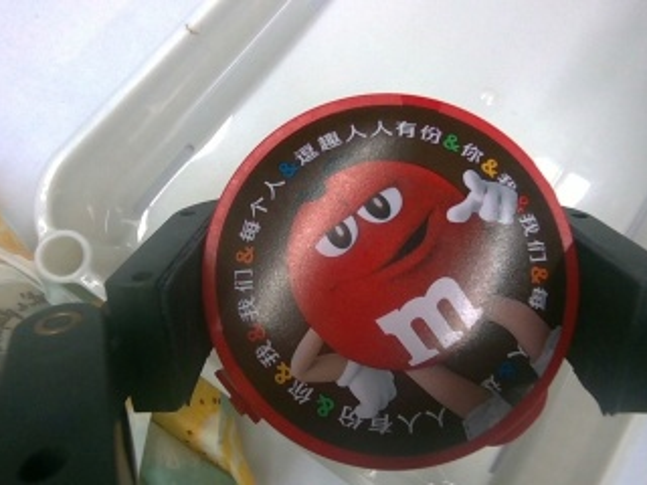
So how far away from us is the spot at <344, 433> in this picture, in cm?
The spot at <344, 433> sits about 8.1 centimeters away.
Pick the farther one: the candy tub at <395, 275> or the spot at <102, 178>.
The spot at <102, 178>, by depth.
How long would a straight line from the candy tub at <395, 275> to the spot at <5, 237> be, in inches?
Approximately 5.8 inches.
